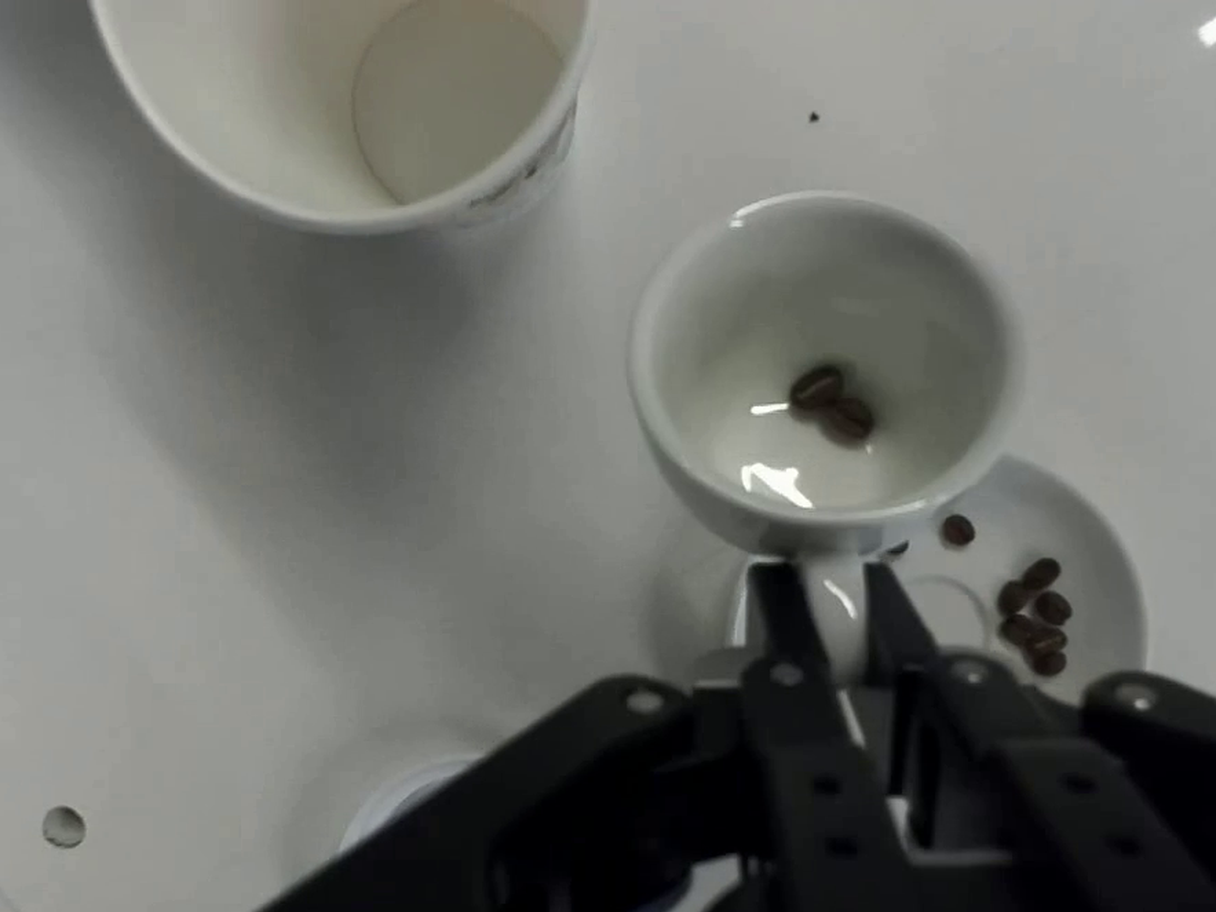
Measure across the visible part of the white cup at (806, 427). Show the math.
Real size ≈ 6.1 cm
Edge pixels: (700, 520), (984, 273)
Size in the image = √((984 − 700)² + (520 − 273)²) = 376 px
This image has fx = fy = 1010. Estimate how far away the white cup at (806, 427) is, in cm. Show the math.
Depth = focal length × real size ÷ size in the image = 1010 × 6.1 ÷ 376 = 16.4 cm
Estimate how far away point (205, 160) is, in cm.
17.7
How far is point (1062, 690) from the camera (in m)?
0.300
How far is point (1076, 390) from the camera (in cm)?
29.5
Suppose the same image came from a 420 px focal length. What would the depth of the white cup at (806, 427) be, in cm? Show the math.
Depth = focal length × real size ÷ size in the image = 420 × 6.1 ÷ 376 = 6.8 cm
